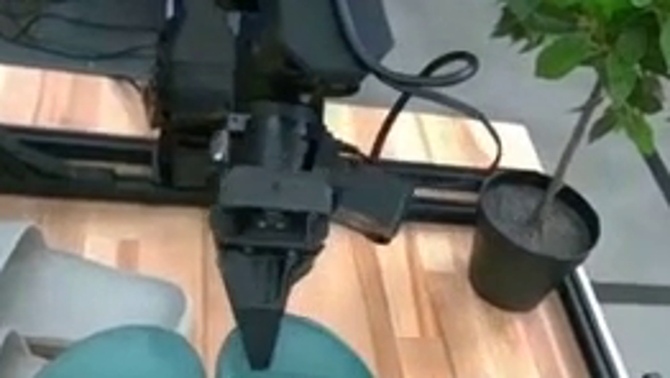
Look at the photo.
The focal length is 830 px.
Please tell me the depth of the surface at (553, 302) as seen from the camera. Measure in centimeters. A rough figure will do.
I'd estimate 82 cm.
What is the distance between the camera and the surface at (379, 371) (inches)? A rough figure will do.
Somewhere near 28 in.
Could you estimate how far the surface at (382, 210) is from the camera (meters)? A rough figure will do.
The depth is 0.52 m.
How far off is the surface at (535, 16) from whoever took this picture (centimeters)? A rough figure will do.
It's roughly 56 cm from the lens.
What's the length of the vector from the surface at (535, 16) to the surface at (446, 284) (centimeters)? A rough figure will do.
~33 cm
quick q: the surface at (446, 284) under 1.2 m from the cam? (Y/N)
Y
